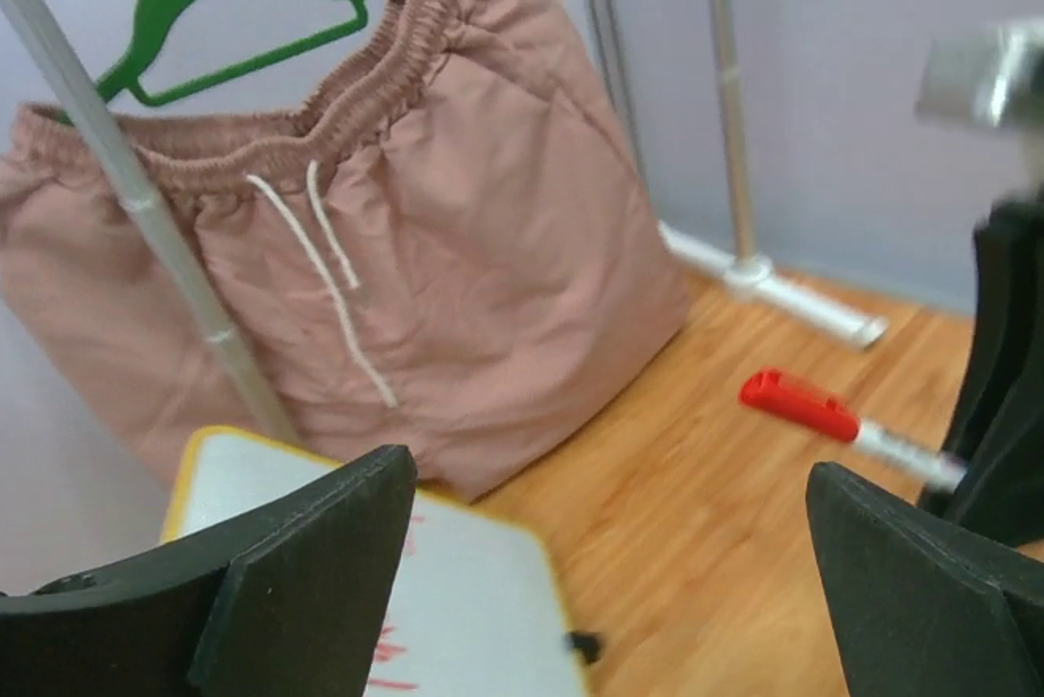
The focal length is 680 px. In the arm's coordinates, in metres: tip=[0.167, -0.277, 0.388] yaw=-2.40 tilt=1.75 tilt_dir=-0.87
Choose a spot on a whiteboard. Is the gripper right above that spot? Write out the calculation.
Whiteboard: pixel (474, 686)
Spot straight below the gripper: below the image
Offset right in the image ~ -0.151 m
Offset up in the image ~ 0.096 m
Image right, in the arm's axes = (cos(yaw), sin(yaw)) = (cos(-2.40), sin(-2.40)) = (-0.737, -0.675)
Image up, in the arm's axes = (-sin(yaw), cos(yaw)) = (0.675, -0.737)
Move = offset right * image right + offset up * image up = -0.151 * (-0.737, -0.675) + 0.096 * (0.675, -0.737) = (0.176, 0.031) m
Target = tip + move = (0.167, -0.277) + (0.176, 0.031) = (0.343, -0.246) m
Distance to move = sqrt(0.176**2 + 0.031**2) = 0.179 m
Lined up (within 0.02 m)? 0.179 >= 0.02, so no
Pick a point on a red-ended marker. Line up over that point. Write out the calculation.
Red-ended marker: pixel (777, 394)
Spot straight below the gripper: below the image
Offset right in the image ~ 0.044 m
Offset up in the image ~ 0.061 m
Image right, in the arm's axes = (cos(yaw), sin(yaw)) = (cos(-2.40), sin(-2.40)) = (-0.737, -0.675)
Image up, in the arm's axes = (-sin(yaw), cos(yaw)) = (0.675, -0.737)
Move = offset right * image right + offset up * image up = 0.044 * (-0.737, -0.675) + 0.061 * (0.675, -0.737) = (0.009, -0.075) m
Target = tip + move = (0.167, -0.277) + (0.009, -0.075) = (0.176, -0.352) m
Distance to move = sqrt(0.009**2 + (-0.075)**2) = 0.076 m
Lined up already (within 0.02 m)? 0.076 >= 0.02, so no
